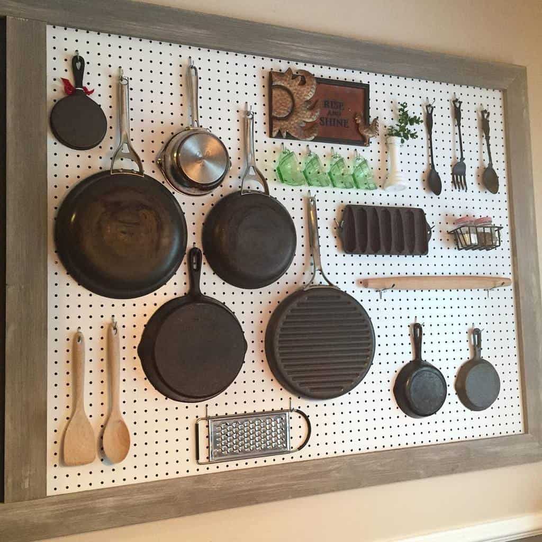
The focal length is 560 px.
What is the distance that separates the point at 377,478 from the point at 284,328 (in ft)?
1.62

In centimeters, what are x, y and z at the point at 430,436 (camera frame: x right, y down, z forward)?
(46, 48, 160)

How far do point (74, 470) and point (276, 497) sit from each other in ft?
1.63

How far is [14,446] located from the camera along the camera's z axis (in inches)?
47.0

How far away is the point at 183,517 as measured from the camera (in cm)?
134

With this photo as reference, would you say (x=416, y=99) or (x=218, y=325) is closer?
(x=218, y=325)

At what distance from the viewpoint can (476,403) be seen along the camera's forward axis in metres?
1.65

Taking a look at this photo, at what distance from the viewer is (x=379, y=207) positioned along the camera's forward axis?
5.24ft

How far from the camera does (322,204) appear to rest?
154 cm

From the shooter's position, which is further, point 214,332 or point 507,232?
point 507,232

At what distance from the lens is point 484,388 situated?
166cm

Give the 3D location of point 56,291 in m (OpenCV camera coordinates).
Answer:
(-0.49, 0.05, 1.26)

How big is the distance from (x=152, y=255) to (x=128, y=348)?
0.23m

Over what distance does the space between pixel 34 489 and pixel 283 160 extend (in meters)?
0.98

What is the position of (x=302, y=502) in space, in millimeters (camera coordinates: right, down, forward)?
(83, 606, 1460)

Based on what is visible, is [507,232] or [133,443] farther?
[507,232]

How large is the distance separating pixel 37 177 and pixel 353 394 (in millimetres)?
968

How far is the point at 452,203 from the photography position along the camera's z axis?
1696 mm

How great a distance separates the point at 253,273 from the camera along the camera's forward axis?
1406 millimetres

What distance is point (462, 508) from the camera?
1.64m

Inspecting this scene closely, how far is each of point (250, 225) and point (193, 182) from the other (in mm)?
177
